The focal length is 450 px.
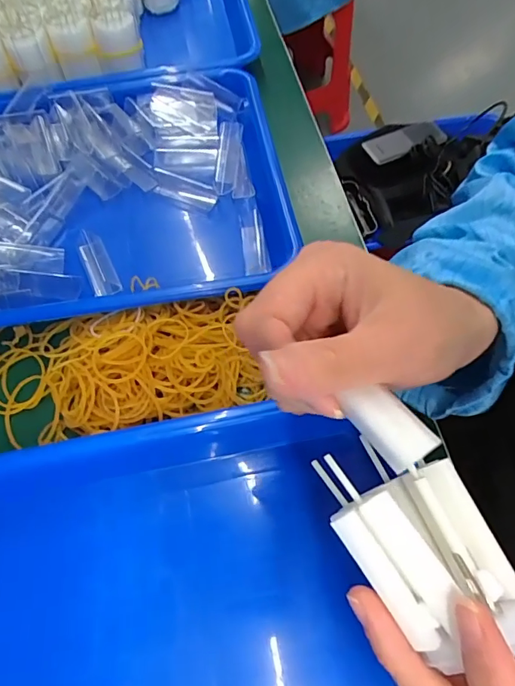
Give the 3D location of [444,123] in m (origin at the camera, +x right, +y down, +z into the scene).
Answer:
(0.295, -0.350, 0.784)

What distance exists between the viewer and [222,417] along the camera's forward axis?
24.6 cm

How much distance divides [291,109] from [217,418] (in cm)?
76.0

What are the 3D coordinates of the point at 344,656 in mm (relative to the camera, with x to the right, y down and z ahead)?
(40, 150, 210)

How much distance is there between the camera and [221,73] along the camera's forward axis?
413 millimetres

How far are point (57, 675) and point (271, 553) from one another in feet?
0.392

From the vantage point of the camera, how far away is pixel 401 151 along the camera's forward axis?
0.740 m

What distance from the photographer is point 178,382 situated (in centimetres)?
26.6

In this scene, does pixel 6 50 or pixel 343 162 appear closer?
pixel 6 50

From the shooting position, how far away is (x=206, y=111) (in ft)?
1.292

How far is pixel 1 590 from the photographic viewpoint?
0.699 feet

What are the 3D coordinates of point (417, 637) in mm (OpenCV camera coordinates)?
(49, 93, 141)

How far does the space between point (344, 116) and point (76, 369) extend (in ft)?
4.870

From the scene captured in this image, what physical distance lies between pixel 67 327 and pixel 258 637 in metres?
0.225

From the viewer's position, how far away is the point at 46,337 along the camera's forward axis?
30.4 centimetres

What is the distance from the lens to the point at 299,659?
209mm

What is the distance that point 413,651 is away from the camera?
141mm

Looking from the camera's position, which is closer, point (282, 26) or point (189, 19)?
point (189, 19)

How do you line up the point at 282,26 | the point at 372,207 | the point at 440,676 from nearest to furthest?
the point at 440,676, the point at 372,207, the point at 282,26

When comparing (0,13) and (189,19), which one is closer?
(0,13)

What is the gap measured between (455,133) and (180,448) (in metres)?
0.760

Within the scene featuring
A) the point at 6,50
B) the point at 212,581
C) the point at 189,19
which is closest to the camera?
the point at 212,581

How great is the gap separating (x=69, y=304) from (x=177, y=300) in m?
0.072
